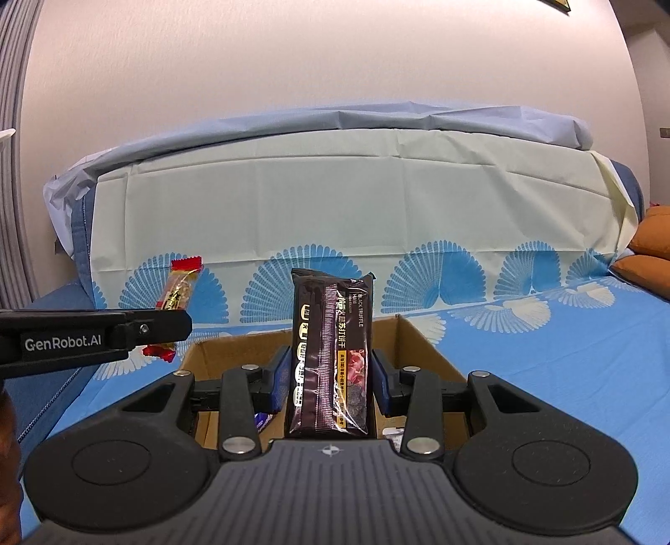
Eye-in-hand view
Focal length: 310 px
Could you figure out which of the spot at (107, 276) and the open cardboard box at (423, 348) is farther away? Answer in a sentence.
The spot at (107, 276), it's more distant.

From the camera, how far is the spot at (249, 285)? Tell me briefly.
Maybe 25.0 inches.

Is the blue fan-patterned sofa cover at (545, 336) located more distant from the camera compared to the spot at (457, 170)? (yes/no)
No

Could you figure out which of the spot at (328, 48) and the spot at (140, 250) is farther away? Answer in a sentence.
The spot at (328, 48) is farther.

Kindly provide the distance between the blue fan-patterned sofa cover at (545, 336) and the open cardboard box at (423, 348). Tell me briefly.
14.8 inches or so.

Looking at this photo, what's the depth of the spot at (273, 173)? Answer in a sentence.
It's roughly 24.8 inches from the lens.

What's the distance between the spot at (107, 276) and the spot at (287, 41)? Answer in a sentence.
That's roughly 30.5 inches.

